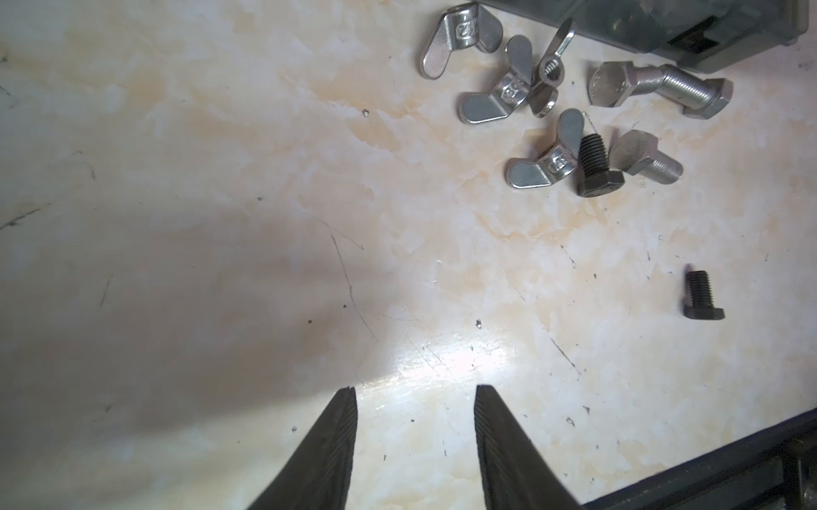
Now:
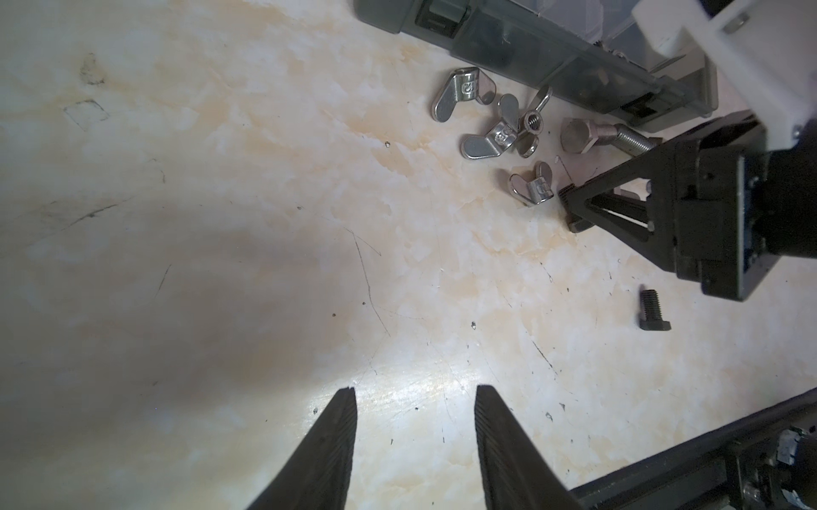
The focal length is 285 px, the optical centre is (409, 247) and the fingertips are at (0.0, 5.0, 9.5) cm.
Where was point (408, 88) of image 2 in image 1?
[389, 38]
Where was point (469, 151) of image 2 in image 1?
[469, 114]
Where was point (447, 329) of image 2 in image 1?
[446, 330]
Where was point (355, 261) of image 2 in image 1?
[332, 257]
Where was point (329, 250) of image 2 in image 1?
[300, 247]
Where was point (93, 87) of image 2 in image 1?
out of view
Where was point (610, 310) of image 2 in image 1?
[647, 297]
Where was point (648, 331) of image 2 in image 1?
[694, 319]
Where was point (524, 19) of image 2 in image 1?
out of view
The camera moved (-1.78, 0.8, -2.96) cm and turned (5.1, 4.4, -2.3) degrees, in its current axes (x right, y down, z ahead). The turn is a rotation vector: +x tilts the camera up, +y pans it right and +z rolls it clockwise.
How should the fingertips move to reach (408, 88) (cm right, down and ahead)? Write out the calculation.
Same point in image 1: (389, 38)
Lens distortion: small
Without the rotation = (389, 38) rotated by (-5.1, -4.4, 2.3) degrees = (376, 72)
Parallax in x = 376 - 408 = -32 px
Pixels from centre = 376 - 409 = -33 px
Depth = (focal length * move right - pixels from centre * move ahead) / parallax = (285 * (-1.78) - (-33) * (-2.96)) / (-32) = (-507.3 - 97.68) / (-32) = -604.98 / (-32) = 18.9 cm
Right of the camera ~ -0.1 cm
Down from the camera ~ -9.9 cm
Offset = (right, down, depth) - fingertips = (-0.1, -9.9, 18.9) - (0.0, 5.0, 9.5) = (-0.1, -14.9, 9.4) cm
Between the fingers? no
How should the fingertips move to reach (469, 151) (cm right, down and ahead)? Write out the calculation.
Same point in image 1: (469, 114)
Lens distortion: small
Without the rotation = (469, 114) rotated by (-5.1, -4.4, 2.3) degrees = (449, 147)
Parallax in x = 449 - 469 = -20 px
Pixels from centre = 449 - 409 = 40 px
Depth = (focal length * move right - pixels from centre * move ahead) / parallax = (285 * (-1.78) - 40 * (-2.96)) / (-20) = (-507.3 - (-118.4)) / (-20) = -388.9 / (-20) = 19.4 cm
Right of the camera ~ 4.1 cm
Down from the camera ~ -6.1 cm
Offset = (right, down, depth) - fingertips = (4.1, -6.1, 19.4) - (0.0, 5.0, 9.5) = (4.1, -11.1, 9.9) cm
Between the fingers? no
